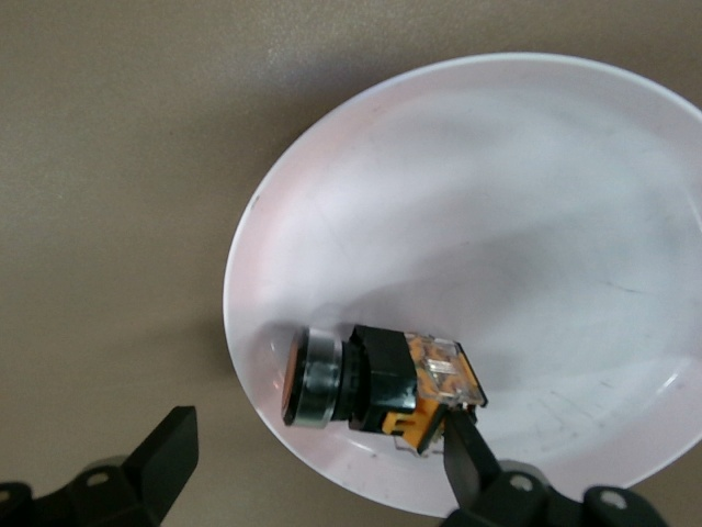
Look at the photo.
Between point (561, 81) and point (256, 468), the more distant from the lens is point (256, 468).
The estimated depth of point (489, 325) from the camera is 16.6 cm.
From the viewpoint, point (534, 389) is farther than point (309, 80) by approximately 3.7 cm.
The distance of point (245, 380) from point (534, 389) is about 11.8 cm.
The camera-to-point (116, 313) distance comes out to 18.6 cm.
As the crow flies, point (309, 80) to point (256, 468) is 18.7 cm.
